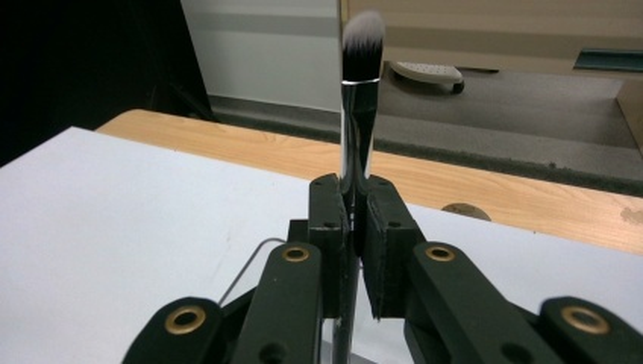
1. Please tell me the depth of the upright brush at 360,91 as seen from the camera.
3.2 inches
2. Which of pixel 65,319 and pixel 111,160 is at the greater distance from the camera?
pixel 111,160
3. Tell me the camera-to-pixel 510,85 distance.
68.0 inches
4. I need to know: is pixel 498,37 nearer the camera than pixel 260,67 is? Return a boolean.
true
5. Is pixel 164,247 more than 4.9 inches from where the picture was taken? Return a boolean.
true
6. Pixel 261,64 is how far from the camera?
59.6 inches
